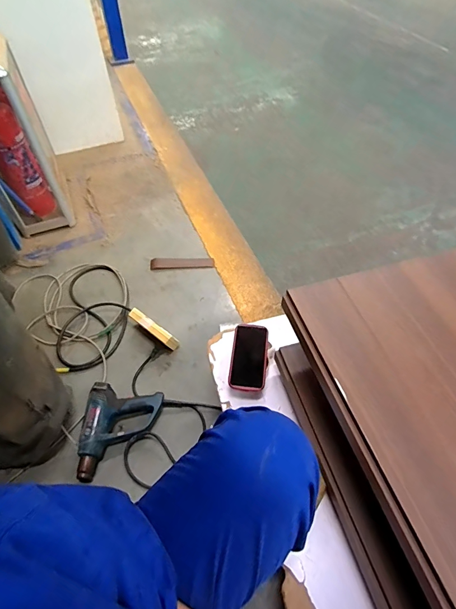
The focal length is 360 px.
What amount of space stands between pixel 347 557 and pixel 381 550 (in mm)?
80

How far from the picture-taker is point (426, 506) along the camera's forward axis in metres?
0.485

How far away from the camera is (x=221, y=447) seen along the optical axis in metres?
0.349

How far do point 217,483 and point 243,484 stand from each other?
0.093 feet

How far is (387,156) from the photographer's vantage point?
1780 millimetres

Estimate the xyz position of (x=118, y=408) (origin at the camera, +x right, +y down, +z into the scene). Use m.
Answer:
(-0.289, 0.274, 0.956)

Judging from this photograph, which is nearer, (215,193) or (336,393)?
(336,393)

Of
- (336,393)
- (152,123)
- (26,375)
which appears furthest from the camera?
(152,123)

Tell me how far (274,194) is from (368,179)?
0.465 m

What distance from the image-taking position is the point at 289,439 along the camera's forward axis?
34.3cm

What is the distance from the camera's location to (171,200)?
1.557 m

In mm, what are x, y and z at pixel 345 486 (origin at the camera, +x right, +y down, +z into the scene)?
(215, 332, 660)

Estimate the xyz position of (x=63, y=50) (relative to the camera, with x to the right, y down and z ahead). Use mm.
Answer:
(-728, -1118, 1597)

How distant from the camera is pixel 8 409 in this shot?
82.0 cm

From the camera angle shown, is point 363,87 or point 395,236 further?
point 363,87

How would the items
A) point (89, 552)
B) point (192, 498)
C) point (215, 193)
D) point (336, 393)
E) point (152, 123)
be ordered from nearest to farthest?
point (89, 552) → point (192, 498) → point (336, 393) → point (215, 193) → point (152, 123)

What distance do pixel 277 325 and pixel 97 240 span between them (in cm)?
88.2

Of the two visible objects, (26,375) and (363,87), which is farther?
(363,87)

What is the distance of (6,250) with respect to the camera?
1343 mm

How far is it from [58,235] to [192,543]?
1395 millimetres

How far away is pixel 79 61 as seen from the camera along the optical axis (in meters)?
1.645

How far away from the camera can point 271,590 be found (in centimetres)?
75.0

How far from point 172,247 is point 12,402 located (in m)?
0.769
